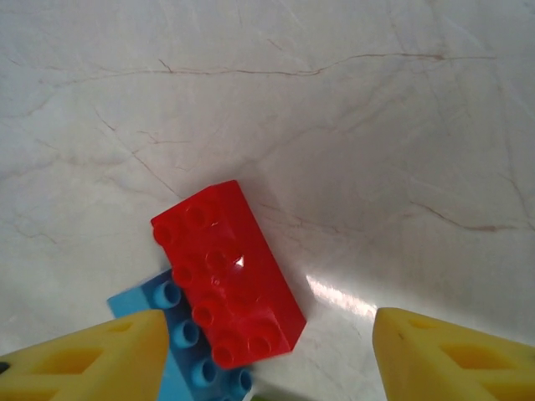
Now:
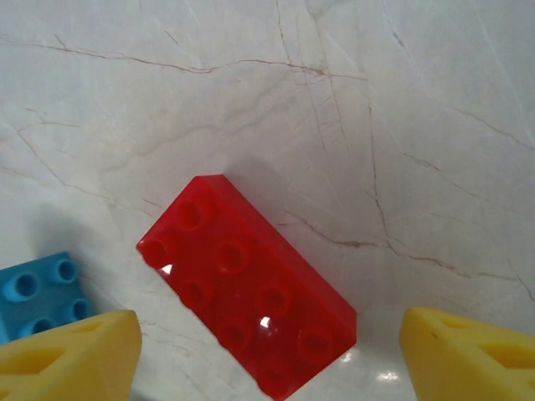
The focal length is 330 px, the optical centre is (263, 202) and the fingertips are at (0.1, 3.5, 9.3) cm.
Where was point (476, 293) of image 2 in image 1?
out of view
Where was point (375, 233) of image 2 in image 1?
[514, 216]
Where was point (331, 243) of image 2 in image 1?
[464, 229]
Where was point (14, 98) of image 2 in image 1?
[127, 123]
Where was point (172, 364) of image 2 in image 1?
[301, 356]
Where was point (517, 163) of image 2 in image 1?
out of view
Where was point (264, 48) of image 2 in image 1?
[374, 42]
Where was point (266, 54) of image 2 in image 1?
[377, 47]
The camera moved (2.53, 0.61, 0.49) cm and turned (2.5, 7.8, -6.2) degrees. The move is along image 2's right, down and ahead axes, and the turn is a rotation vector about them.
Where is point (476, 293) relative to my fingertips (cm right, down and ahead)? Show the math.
In image 1: out of view, so can't triangulate
Depth by eye ≈ 9.5 cm
Right of the camera = (x - centre x) * depth / focal length = (476 - 263) * 9.5 / 330 = 6.1 cm
Down from the camera = (y - centre y) * depth / focal length = (293 - 202) * 9.5 / 330 = 2.6 cm
From the fingertips = (right, down, depth) - fingertips = (6.1, 2.6, 9.5) - (0.1, 3.5, 9.3) = (6.0, -0.9, 0.2) cm
If I closed now, would that point be between the fingertips? no
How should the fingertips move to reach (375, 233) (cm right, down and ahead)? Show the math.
In image 1: (514, 216)
Lens distortion: small
Corrected for the turn = (514, 216) rotated by (-2.5, -7.8, 6.2) degrees = (447, 251)
Shift in x = 447 - 375 = 72 px
Pixels from centre = 447 - 263 = 184 px
Depth = (focal length * move right - pixels from centre * move ahead) / shift = (330 * 2.53 - 184 * 0.49) / 72 = (834.9 - 90.16) / 72 = 744.74 / 72 = 10.3 cm
Right of the camera = (x - centre x) * depth / focal length = (375 - 263) * 10.3 / 330 = 3.5 cm
Down from the camera = (y - centre y) * depth / focal length = (233 - 202) * 10.3 / 330 = 1.0 cm
From the fingertips = (right, down, depth) - fingertips = (3.5, 1.0, 10.3) - (0.1, 3.5, 9.3) = (3.4, -2.5, 1.0) cm
If I closed now, would that point be between the fingertips? no
